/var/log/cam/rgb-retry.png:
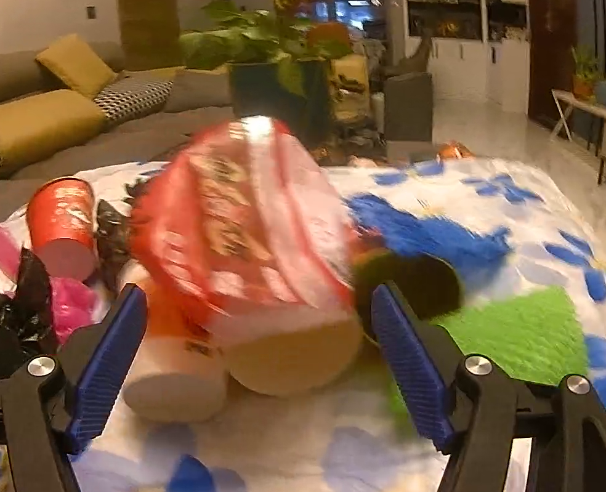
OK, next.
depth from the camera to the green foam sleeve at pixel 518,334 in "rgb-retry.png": 18.0 cm
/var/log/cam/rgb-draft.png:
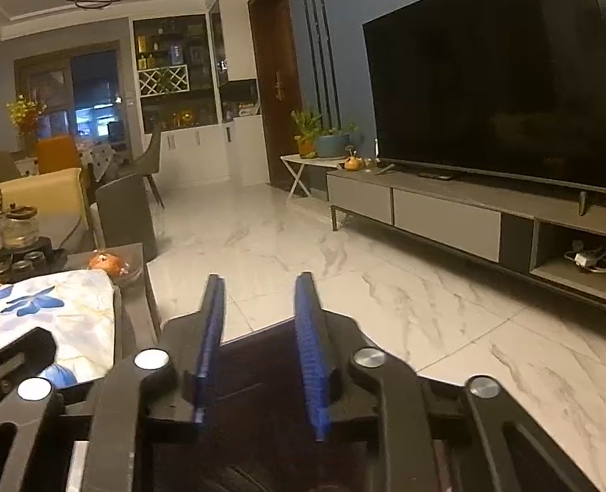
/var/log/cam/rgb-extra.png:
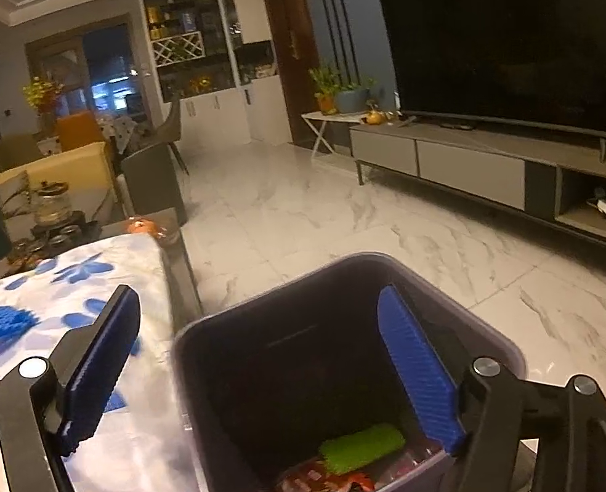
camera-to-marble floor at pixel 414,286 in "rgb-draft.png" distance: 162.3 cm
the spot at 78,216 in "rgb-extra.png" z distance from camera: 104.5 cm
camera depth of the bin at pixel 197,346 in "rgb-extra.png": 35.0 cm
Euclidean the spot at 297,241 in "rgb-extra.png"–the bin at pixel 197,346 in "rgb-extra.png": 153.6 cm
